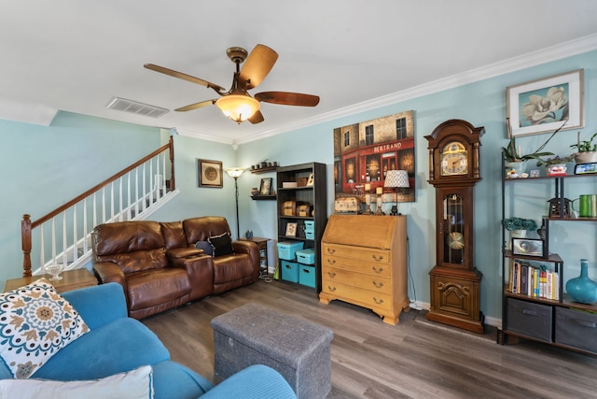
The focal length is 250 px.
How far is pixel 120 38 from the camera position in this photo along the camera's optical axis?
1.89 metres

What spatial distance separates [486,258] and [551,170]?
970mm

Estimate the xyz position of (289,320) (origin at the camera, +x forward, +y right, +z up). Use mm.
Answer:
(1807, -63, -860)

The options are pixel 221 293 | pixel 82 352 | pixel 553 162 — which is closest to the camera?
pixel 82 352

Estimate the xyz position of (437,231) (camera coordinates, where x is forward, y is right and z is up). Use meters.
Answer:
(2.59, 1.43, -0.32)

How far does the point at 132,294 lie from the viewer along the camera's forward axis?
2631 millimetres

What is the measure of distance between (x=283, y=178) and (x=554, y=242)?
320 cm

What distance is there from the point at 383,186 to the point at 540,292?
1.67 meters

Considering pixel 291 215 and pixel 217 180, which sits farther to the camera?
pixel 217 180

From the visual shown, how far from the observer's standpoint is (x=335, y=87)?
109 inches

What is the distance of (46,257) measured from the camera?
3.50 metres

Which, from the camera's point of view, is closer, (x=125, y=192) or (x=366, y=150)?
(x=366, y=150)

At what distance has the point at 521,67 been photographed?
2305 millimetres

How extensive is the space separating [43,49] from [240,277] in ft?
9.93

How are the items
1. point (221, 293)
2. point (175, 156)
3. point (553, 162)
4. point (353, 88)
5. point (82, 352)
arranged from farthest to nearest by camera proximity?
point (175, 156) > point (221, 293) > point (353, 88) > point (553, 162) > point (82, 352)

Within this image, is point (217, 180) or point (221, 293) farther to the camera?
point (217, 180)

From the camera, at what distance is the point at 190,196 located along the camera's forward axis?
437 centimetres

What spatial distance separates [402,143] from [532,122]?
113 centimetres

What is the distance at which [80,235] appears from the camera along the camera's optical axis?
3740mm

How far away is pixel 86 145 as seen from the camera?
13.1 ft

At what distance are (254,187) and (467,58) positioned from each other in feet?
11.6

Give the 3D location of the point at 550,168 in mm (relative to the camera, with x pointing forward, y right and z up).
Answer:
(2018, 2014, 246)

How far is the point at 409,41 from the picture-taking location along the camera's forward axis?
1.99 m
